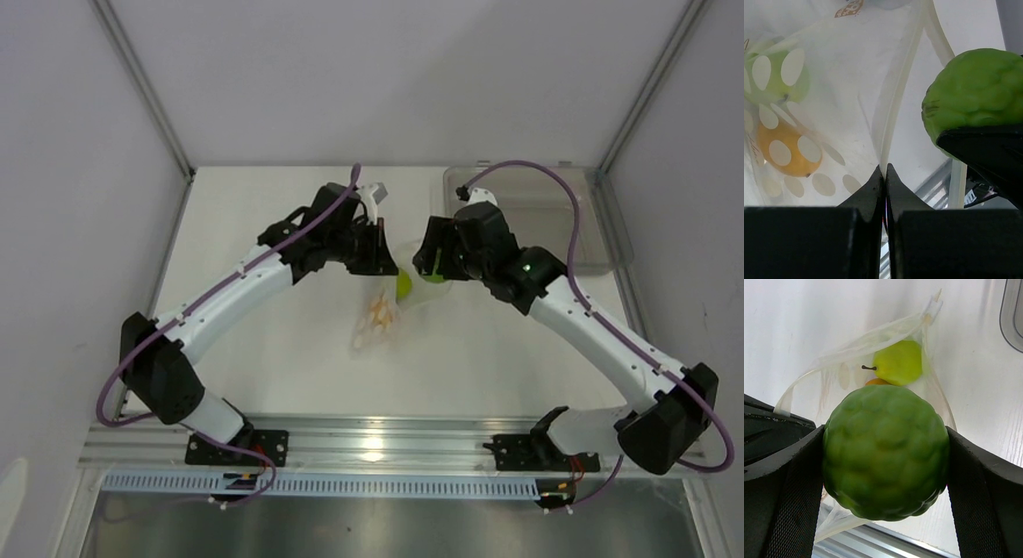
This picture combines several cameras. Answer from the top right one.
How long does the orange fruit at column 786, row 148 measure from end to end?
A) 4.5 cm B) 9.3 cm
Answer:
B
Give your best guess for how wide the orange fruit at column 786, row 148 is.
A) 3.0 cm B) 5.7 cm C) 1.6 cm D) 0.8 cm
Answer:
B
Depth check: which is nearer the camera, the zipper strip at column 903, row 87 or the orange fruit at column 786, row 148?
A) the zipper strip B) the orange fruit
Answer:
B
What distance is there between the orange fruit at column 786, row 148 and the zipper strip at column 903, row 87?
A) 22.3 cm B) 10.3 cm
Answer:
A
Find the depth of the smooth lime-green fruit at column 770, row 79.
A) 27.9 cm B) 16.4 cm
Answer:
A
